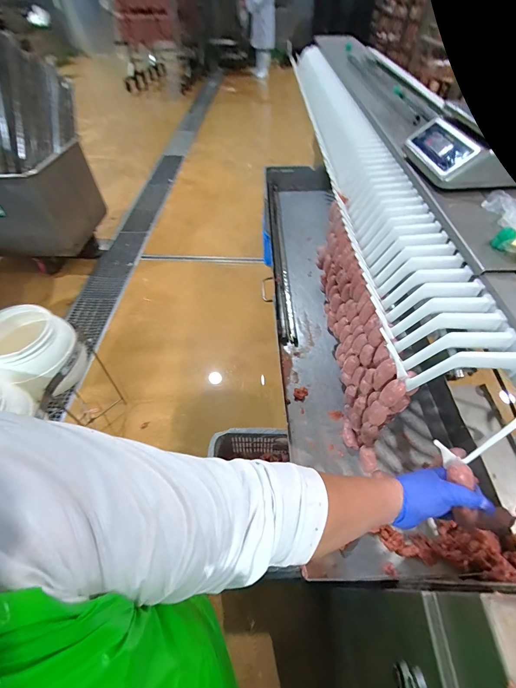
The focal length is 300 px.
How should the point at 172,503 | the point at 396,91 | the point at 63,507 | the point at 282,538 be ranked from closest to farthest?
the point at 63,507 → the point at 172,503 → the point at 282,538 → the point at 396,91

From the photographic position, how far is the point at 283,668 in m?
0.98

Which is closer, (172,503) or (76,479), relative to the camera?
(76,479)

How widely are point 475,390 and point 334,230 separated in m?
0.60

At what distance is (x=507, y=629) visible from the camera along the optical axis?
295mm

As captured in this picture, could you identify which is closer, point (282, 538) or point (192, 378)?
point (282, 538)

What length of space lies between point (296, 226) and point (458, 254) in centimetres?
84.6

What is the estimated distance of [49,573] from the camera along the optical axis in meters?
0.14

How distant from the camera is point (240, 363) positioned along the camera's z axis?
5.621 feet

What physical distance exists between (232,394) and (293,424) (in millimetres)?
836

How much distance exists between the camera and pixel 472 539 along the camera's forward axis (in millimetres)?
586

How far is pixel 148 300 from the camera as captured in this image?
2.10 meters

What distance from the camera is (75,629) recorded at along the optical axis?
0.454 feet

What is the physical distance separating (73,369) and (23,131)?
1633 mm

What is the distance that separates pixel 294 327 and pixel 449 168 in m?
0.56

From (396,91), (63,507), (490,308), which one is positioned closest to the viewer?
(63,507)

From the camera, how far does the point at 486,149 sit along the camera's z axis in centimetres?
65.3

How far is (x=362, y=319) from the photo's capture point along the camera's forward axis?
67.3 centimetres

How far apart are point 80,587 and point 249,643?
117.7 cm

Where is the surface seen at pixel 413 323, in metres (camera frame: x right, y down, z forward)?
(0.286, -0.037, 0.557)

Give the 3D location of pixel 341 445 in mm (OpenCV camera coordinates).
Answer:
(211, 257, 767)

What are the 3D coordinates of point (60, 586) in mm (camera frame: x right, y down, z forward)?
(-95, 116, 146)

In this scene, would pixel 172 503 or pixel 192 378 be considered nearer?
pixel 172 503
